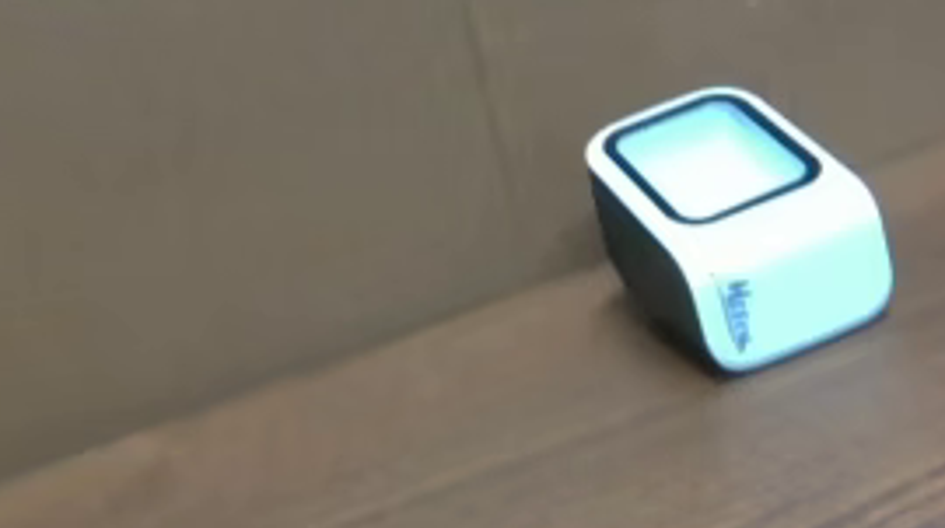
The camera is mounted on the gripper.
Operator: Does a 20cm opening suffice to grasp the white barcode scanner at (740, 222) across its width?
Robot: Yep
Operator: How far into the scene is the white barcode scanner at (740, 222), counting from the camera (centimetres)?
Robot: 48.1cm
